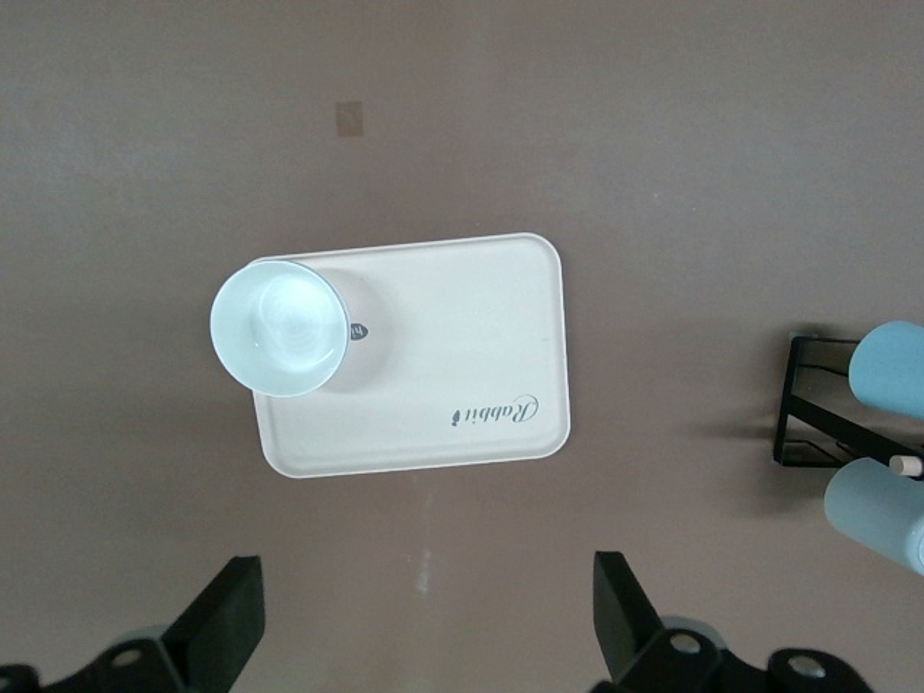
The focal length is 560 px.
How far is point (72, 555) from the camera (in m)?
0.582
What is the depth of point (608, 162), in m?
0.506
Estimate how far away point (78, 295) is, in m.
0.529
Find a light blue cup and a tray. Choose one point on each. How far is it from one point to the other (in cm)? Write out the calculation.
Light blue cup: pixel (888, 367), depth ≈ 43.3 cm
Tray: pixel (475, 334), depth ≈ 53.5 cm
Difference across the image ≈ 32.2 cm
Depth difference = 53.5 − 43.3 = 10.2 cm
Total distance = √(difference across the image² + depth difference²) = √(32.2² + 10.2²) = 33.8 cm
